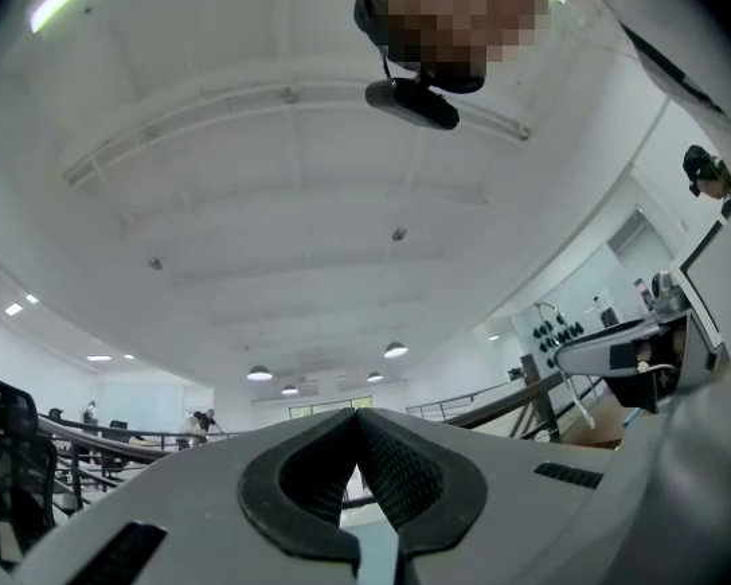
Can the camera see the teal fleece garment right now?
no
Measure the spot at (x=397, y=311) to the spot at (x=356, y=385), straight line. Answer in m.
3.52
